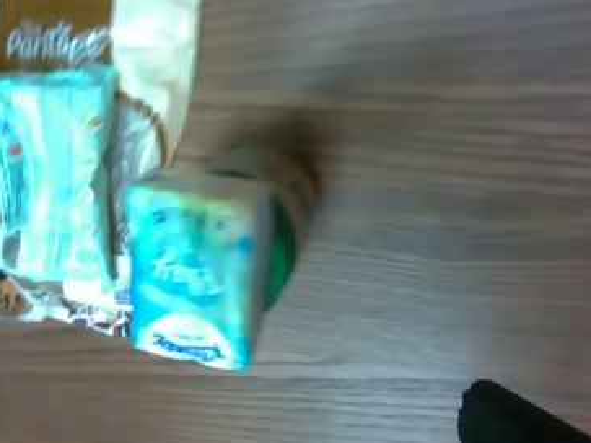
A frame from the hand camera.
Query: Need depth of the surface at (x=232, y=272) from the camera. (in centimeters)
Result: 19.3 cm
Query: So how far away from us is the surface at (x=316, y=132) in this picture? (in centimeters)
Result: 28.2 cm
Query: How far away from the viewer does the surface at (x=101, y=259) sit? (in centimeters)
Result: 28.3 cm
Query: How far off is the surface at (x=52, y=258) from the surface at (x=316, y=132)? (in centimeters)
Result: 16.2 cm
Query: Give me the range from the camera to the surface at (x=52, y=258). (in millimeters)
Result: 283 mm
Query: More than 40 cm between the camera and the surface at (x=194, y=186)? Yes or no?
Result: No
